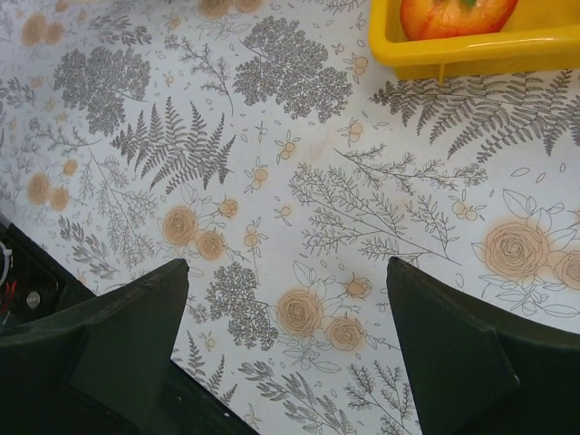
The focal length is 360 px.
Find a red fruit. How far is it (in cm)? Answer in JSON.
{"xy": [426, 18], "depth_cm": 23.6}
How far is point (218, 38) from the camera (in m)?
0.363
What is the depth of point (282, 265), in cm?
31.3
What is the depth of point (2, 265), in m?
0.406
